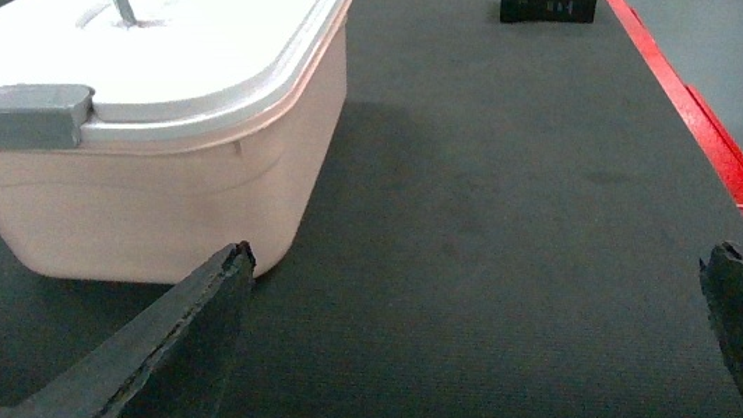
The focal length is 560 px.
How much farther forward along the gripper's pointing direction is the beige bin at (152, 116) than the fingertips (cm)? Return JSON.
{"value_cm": 16.0}
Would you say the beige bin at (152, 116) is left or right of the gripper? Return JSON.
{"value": "left"}
